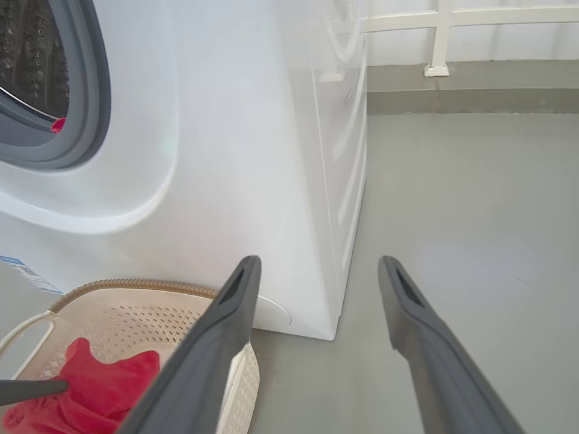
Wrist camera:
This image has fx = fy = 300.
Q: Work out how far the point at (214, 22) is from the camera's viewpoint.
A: 0.174 meters
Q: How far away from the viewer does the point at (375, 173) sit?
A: 0.749 meters
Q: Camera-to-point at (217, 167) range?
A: 0.246 meters
